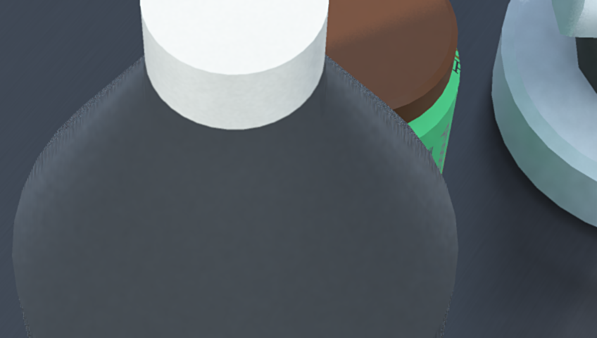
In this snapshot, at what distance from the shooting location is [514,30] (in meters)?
0.618

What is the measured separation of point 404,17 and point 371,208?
0.672 ft

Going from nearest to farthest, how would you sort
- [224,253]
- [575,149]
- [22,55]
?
[224,253]
[575,149]
[22,55]

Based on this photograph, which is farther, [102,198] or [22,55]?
[22,55]

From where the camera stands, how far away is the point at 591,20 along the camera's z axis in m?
0.526

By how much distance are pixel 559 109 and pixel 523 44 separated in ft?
0.095

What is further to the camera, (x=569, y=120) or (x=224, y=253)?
(x=569, y=120)

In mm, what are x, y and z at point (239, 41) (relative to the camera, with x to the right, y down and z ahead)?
(-9, -20, 275)

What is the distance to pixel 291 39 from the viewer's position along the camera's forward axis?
0.904 feet

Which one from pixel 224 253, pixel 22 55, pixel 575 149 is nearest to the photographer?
pixel 224 253

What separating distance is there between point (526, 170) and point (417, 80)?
0.132m

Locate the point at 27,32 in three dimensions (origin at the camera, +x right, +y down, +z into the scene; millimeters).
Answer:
(-101, -51, 655)

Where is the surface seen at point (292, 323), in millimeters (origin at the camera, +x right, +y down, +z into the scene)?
(-1, 27, 312)

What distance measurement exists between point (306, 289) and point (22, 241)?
0.205ft

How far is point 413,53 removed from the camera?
19.89 inches

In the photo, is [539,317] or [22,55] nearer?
[539,317]

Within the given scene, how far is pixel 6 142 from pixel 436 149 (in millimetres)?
175

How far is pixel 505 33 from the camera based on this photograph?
62.1 centimetres

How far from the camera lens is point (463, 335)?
0.595 m

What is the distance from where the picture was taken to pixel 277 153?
294 mm

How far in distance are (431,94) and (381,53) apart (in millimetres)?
18

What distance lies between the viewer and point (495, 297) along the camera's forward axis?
0.603 meters

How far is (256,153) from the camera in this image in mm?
291
